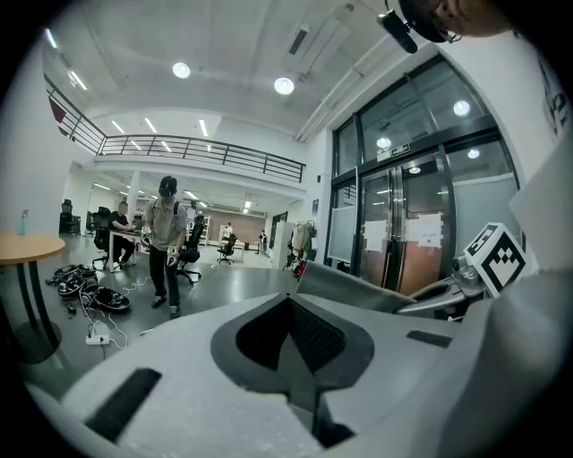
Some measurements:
Comparing the spot at column 400, row 247 and the spot at column 265, row 104, the more distant object is the spot at column 265, row 104.
As for the spot at column 398, row 181 and the spot at column 303, row 247, the farther away is the spot at column 303, row 247.
The Euclidean distance from the spot at column 340, row 127 to the spot at column 398, row 181 measures 2.96 m.
In this image, the spot at column 173, row 152 is behind the spot at column 217, row 284 by roughly 0.91 m.
From where the picture was taken, the spot at column 340, row 127 is about 3.55 m away.
The estimated distance from the spot at column 303, row 247 to the spot at column 265, row 104 is 4.88 m.
